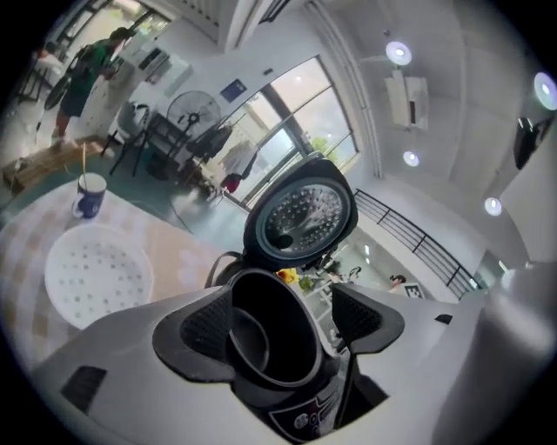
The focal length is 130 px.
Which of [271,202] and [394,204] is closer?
[271,202]

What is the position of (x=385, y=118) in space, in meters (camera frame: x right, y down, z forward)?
(3.376, -3.402, 3.033)

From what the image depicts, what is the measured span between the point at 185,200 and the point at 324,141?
3.814 meters

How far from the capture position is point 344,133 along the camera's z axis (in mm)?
3561

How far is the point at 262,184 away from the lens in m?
3.506

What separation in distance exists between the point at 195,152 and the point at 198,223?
4.927ft

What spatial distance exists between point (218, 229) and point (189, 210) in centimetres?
53.9

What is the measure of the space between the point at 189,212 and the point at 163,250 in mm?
1706

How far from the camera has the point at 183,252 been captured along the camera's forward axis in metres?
0.356

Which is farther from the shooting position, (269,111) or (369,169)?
(369,169)

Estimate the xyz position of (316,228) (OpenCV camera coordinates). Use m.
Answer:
(0.085, 0.018, 0.329)

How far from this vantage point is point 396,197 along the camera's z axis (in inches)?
151.58

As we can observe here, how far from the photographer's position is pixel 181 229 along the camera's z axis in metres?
1.340

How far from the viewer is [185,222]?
4.828 ft

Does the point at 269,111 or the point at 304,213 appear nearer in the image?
the point at 304,213

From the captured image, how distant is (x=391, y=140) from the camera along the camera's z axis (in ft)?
11.522

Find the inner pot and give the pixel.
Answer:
(251, 334)

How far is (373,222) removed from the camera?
3971 millimetres
